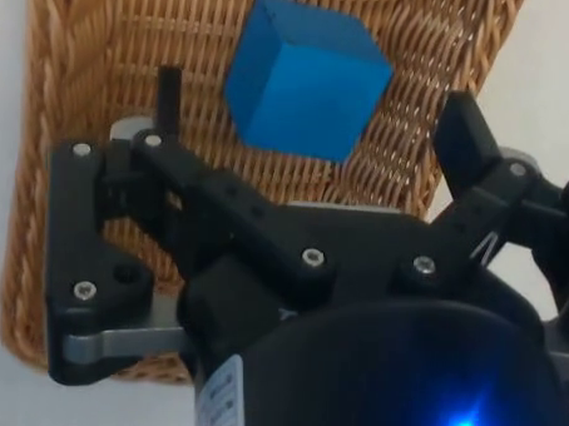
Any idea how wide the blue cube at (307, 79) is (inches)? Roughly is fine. 3 in
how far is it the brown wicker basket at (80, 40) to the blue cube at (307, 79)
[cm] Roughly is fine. 9 cm
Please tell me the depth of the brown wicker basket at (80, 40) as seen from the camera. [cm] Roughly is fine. 31 cm
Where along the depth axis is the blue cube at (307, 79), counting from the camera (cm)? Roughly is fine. 31 cm
